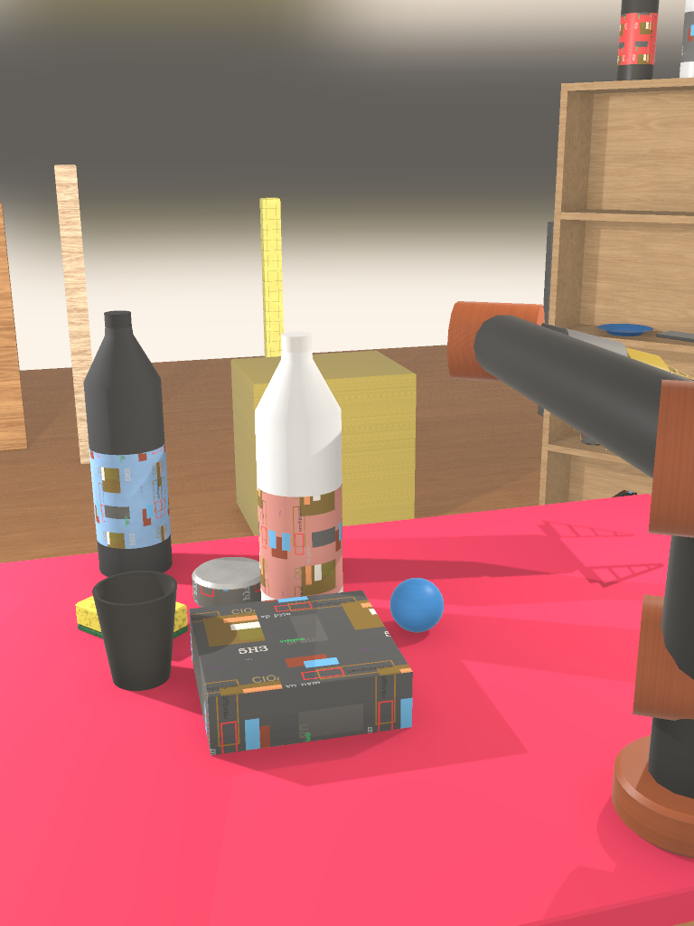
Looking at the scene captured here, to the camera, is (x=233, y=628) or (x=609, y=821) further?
(x=233, y=628)

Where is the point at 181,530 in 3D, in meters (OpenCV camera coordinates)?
(-0.506, 0.205, 3.053)

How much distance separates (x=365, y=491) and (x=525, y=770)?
2.166 meters

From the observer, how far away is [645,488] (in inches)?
109.99

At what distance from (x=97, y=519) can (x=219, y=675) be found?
39.6 centimetres

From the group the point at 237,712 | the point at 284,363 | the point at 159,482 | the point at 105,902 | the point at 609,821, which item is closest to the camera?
the point at 105,902

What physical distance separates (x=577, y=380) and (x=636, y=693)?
0.766 feet

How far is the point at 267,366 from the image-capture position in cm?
302.1

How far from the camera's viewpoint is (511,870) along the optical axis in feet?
2.313

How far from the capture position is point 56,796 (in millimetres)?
790

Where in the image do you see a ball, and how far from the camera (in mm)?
(417, 605), 1025 mm

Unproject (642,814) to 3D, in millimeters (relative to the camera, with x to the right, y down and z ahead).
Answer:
(214, 255, 727)

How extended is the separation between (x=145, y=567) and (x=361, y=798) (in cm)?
49.5

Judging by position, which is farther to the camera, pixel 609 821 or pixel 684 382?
pixel 609 821

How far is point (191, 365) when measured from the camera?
5.418 meters

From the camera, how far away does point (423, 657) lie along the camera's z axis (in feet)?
3.287

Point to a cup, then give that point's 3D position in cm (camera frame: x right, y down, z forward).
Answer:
(137, 627), at (-19.1, 15.0, 91.5)

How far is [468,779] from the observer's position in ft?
2.650

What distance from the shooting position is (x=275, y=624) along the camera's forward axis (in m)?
0.951
